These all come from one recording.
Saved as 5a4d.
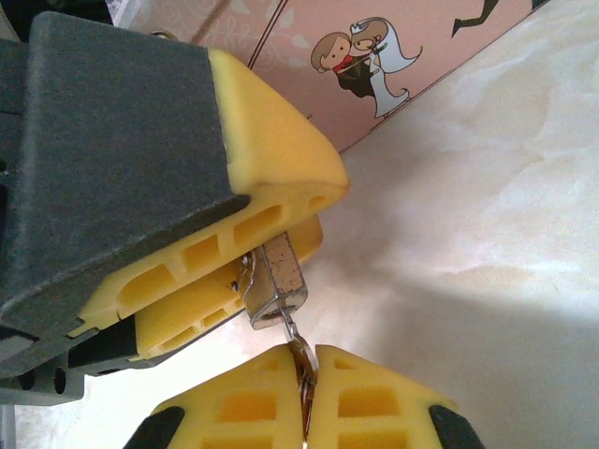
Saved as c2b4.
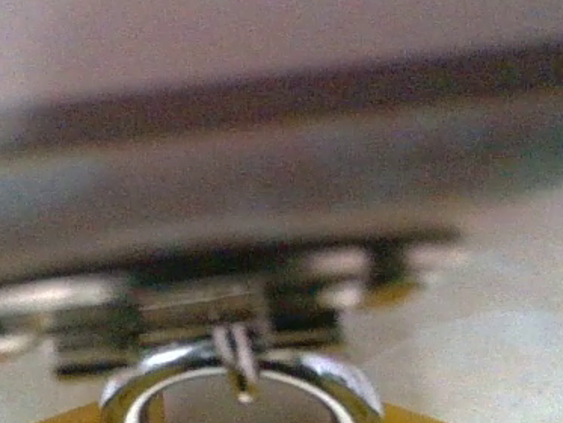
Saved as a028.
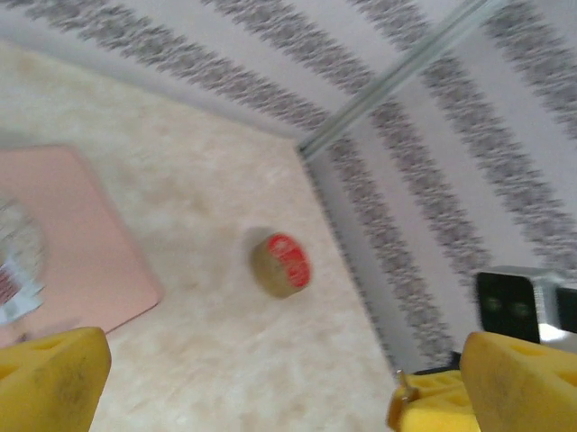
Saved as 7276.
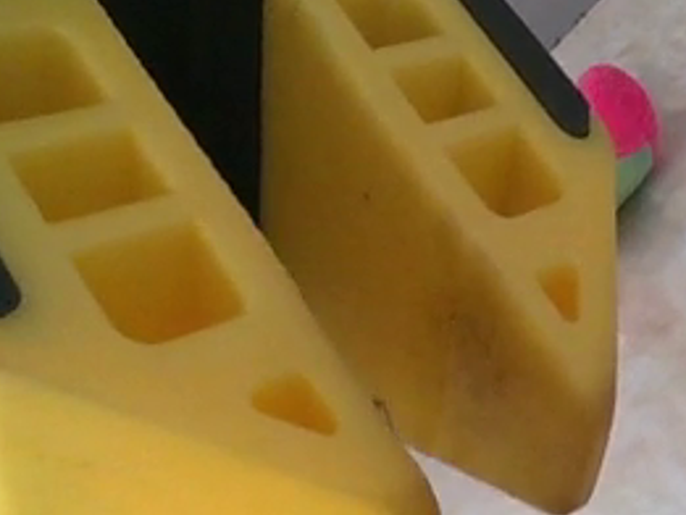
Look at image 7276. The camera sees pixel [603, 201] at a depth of 105 mm.
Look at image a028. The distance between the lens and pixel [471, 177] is 670 mm.
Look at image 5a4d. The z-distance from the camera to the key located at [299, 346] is 87 mm.
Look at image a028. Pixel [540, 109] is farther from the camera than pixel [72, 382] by 522 mm.
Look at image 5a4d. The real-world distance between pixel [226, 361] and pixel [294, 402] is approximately 102 mm.
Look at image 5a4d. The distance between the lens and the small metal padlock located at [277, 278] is 83 mm.
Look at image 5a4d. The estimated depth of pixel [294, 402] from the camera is 65 mm.
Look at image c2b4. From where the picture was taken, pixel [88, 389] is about 96 mm away.
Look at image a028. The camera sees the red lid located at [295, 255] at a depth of 574 mm.
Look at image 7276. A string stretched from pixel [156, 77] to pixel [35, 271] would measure 61 mm.
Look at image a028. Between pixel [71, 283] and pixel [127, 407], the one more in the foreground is pixel [71, 283].
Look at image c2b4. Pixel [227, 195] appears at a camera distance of 102 mm.
